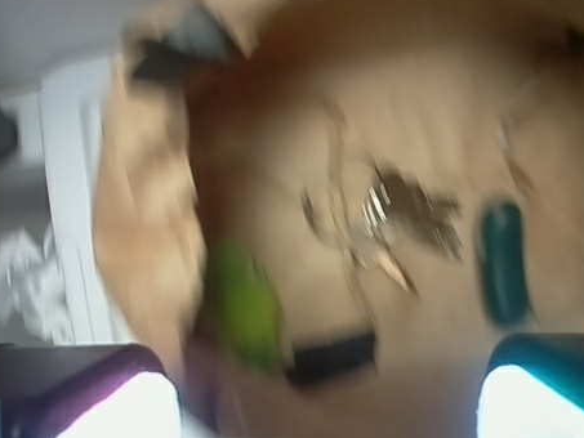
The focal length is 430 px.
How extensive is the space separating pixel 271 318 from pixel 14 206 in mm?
177

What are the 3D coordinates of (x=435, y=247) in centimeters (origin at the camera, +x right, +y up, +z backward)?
(8.2, -1.6, -23.9)

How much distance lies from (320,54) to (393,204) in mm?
95

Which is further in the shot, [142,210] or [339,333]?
[339,333]

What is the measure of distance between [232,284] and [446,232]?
12.4 centimetres

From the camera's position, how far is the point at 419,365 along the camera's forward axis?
239 mm

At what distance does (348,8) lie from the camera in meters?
0.223

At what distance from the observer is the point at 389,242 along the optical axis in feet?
0.791

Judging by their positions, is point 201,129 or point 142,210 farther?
point 201,129

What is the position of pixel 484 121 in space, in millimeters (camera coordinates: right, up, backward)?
(111, 56, -239)

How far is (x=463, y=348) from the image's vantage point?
0.775ft

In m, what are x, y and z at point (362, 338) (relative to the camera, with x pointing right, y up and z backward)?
(0.040, -0.068, -0.241)

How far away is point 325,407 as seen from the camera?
9.51 inches

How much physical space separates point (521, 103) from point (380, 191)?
0.096 m

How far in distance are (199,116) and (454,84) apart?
148 millimetres

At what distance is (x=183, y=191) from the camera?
0.143m

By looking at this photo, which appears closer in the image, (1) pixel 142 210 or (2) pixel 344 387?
(1) pixel 142 210

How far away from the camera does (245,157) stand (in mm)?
247

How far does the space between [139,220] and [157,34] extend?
6.1 cm

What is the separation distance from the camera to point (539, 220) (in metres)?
0.234

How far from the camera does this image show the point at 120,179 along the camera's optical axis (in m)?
0.141
